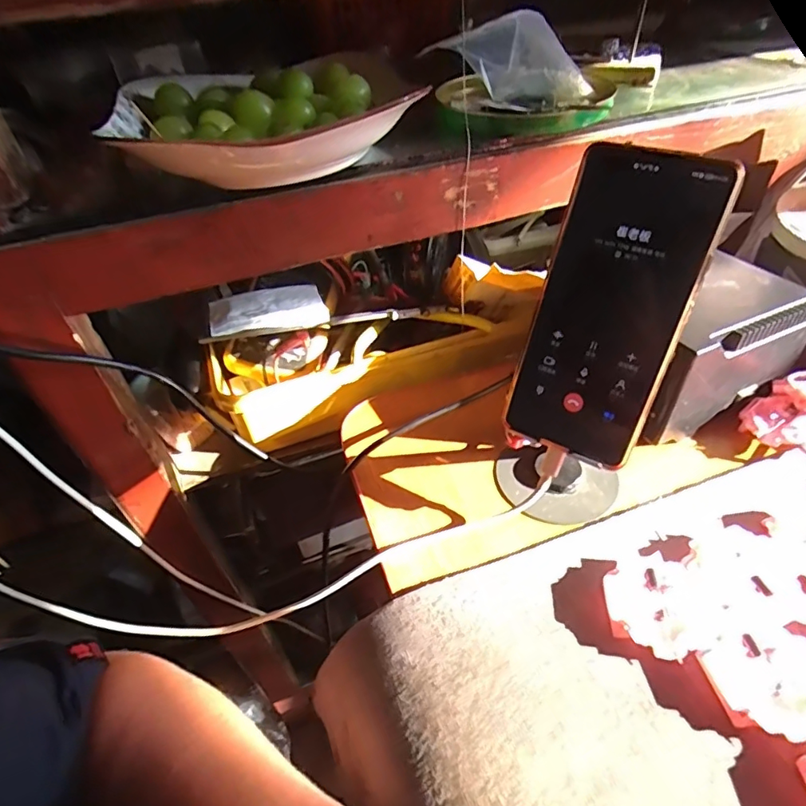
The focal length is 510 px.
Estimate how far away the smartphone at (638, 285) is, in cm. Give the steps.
Edges: (677, 152), (580, 461)
Actual size across the view ≈ 17.7 cm
Apparent size = √((677 − 580)² + (461 − 152)²) = 324 px
Depth = focal length × actual size ÷ apparent size = 510 × 17.7 ÷ 324 = 27.9 cm
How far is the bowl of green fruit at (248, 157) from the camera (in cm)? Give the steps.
Edges: (94, 134), (429, 92)
Actual size across the view ≈ 22.2 cm
Apparent size = √((429 − 94)² + (134 − 92)²) = 338 px
Depth = focal length × actual size ÷ apparent size = 510 × 22.2 ÷ 338 = 33.5 cm
